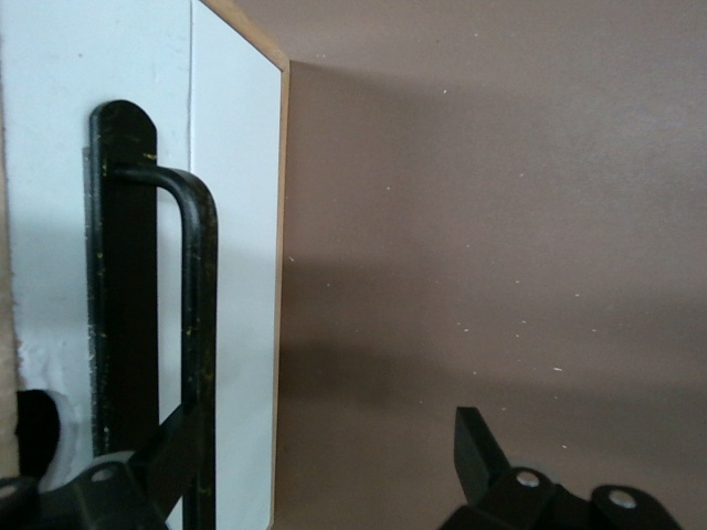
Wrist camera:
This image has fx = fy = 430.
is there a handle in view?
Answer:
yes, a black one
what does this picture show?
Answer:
a close-up of a black handle on a white panel with wood-coloured edging, next to a plain brown surface, with dark gripper fingers at the bottom.
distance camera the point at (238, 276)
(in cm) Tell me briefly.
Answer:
Somewhere near 24.2 cm.
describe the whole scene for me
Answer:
a white panel with a long black handle takes up the left side, and there's a round dark hole near its lower left. the right side is a plain brownish surface scattered with tiny pale specks and crossed by soft shadows. two black gripper fingers with visible screws poke in along the bottom edge.
